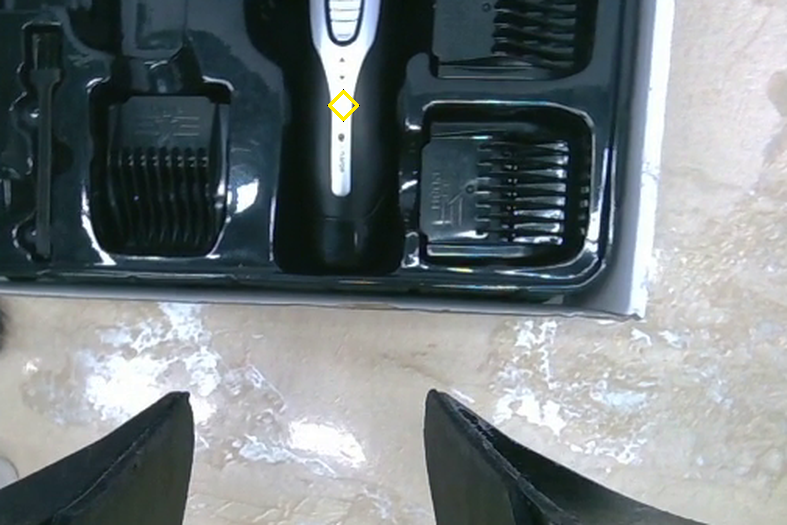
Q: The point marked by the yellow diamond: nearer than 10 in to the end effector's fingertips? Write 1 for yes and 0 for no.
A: 1
